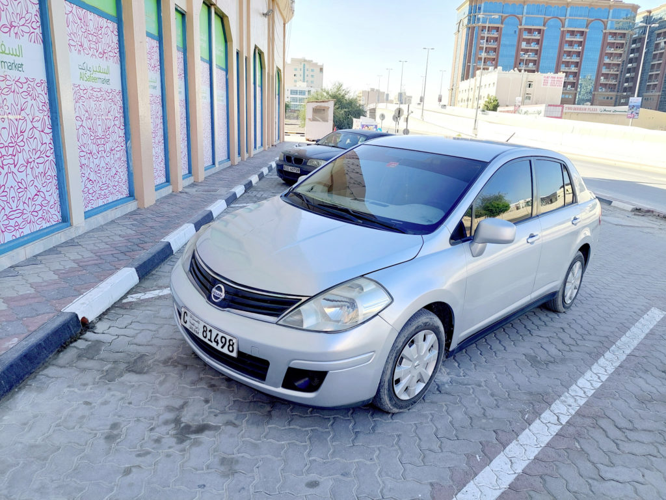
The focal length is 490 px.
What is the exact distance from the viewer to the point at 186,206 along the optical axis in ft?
27.1

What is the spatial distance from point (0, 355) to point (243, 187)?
800 centimetres

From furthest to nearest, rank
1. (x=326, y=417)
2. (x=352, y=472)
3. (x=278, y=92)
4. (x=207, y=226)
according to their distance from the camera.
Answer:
(x=278, y=92) > (x=207, y=226) > (x=326, y=417) > (x=352, y=472)

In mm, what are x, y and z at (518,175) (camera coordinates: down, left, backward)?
(-582, -1452, -3824)

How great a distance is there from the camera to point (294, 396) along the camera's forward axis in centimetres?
263

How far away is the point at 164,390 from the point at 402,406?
4.86 feet

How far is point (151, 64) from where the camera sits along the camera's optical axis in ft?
27.8

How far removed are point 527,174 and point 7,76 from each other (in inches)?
192

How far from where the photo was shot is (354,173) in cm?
399

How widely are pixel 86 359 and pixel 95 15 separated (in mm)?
5203

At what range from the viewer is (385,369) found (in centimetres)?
274

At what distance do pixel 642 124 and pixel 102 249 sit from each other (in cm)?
7522

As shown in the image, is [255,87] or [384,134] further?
[255,87]

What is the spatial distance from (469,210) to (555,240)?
1.26 m

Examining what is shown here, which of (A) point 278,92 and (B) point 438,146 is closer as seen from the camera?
(B) point 438,146

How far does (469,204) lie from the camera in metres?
3.33

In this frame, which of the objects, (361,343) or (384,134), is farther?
(384,134)

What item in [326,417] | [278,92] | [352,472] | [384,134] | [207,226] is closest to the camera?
[352,472]

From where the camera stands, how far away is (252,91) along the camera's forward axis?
1825 cm

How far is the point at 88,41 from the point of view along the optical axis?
20.8 feet

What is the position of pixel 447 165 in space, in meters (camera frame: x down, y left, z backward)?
(-0.64, -0.86, -3.70)

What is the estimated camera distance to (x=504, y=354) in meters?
3.96

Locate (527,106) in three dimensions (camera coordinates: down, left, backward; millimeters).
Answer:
(-22994, -31232, -78438)
